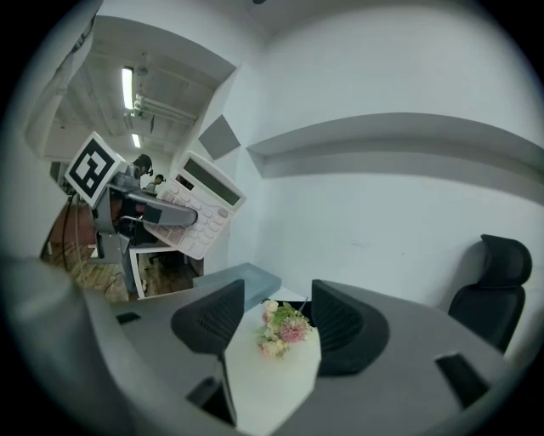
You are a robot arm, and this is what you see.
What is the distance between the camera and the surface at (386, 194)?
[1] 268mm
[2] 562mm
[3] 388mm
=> 3
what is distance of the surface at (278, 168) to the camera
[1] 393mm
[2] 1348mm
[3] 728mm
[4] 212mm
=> 3
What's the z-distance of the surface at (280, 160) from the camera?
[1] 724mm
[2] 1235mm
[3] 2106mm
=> 1
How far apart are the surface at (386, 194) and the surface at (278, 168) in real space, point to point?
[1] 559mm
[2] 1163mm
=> 1
